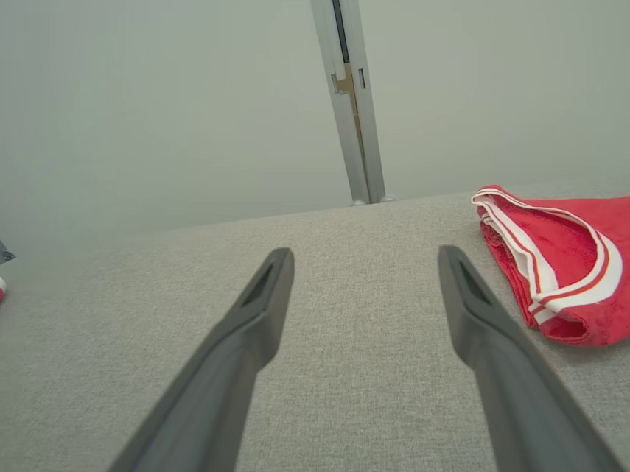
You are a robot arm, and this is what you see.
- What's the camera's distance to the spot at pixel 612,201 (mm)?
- 304 mm.
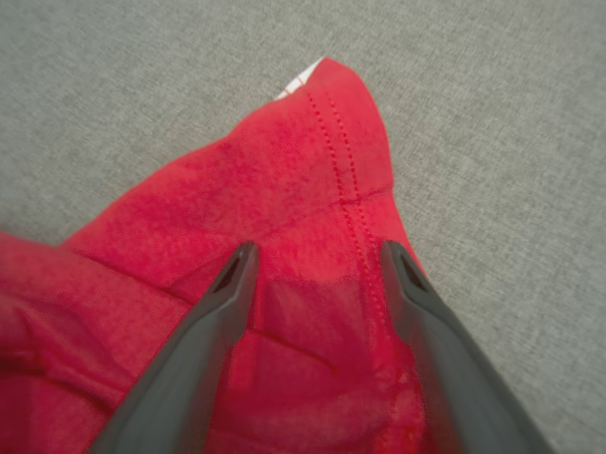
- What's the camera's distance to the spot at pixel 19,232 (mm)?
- 114 mm.
